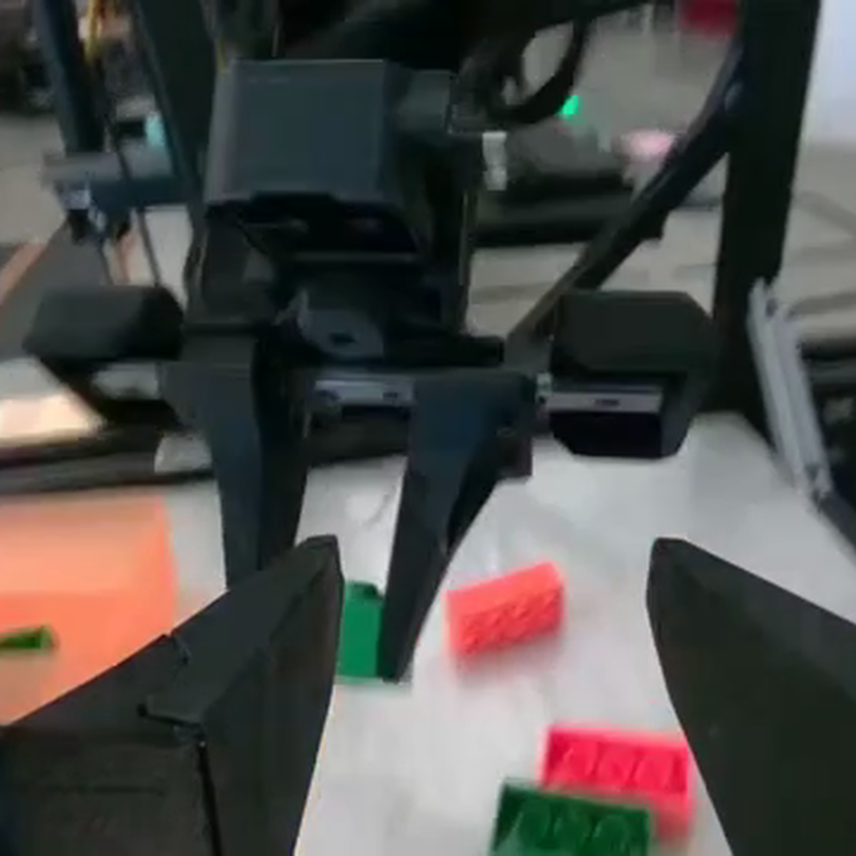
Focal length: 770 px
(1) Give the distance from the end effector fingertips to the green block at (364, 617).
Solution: Roughly 3.1 inches.
